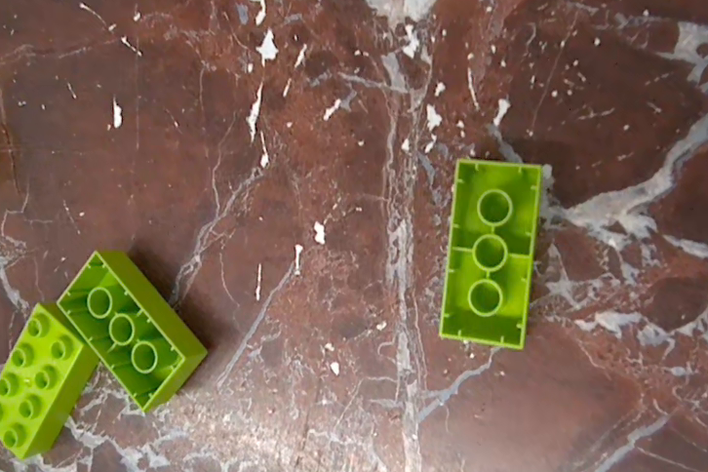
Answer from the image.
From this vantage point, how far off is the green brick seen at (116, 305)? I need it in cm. 29.7 cm
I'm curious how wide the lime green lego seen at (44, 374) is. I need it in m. 0.036 m
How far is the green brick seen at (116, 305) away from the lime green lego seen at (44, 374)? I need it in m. 0.047 m
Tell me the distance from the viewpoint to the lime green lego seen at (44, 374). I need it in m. 0.304 m
